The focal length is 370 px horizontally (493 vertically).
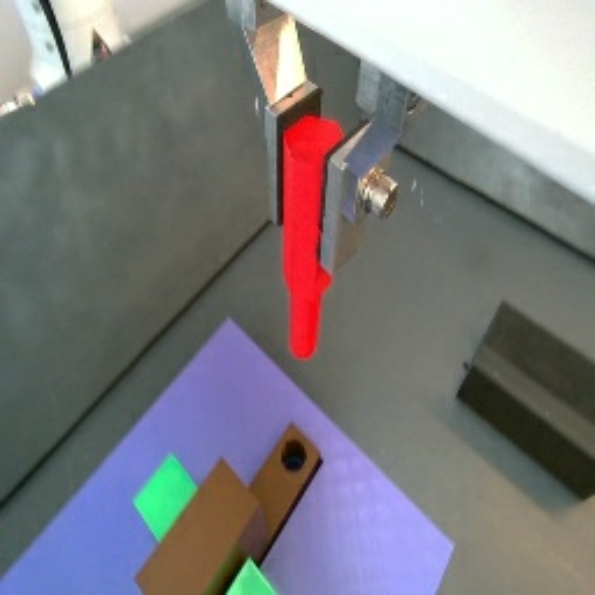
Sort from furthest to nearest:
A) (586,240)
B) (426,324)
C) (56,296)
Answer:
(586,240), (426,324), (56,296)

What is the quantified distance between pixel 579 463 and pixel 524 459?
0.043 m

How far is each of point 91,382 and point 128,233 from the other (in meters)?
0.119

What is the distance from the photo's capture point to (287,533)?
259mm

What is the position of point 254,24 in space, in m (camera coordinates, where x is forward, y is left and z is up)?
(0.115, 0.011, 0.066)

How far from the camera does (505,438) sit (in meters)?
0.343

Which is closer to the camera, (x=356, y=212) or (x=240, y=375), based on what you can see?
(x=356, y=212)

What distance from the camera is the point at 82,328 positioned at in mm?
356

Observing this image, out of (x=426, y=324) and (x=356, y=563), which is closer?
(x=356, y=563)

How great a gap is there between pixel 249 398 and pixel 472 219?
0.356 metres

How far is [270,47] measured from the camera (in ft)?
0.413

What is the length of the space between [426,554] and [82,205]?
14.83 inches

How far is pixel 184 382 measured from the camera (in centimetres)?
31.6

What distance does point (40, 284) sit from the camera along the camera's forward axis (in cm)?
33.7

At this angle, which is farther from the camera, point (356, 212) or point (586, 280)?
point (586, 280)

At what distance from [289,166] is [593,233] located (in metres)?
0.480

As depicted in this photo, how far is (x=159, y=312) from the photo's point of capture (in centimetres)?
39.7

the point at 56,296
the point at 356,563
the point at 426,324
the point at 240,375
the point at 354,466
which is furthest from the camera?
the point at 426,324

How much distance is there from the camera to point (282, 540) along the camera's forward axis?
257 mm

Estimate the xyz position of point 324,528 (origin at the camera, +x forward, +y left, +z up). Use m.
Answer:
(0.260, -0.024, -0.123)

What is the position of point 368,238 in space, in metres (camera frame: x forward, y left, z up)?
(0.469, -0.100, 0.060)

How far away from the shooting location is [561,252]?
45.1cm

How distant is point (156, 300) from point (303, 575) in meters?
0.257
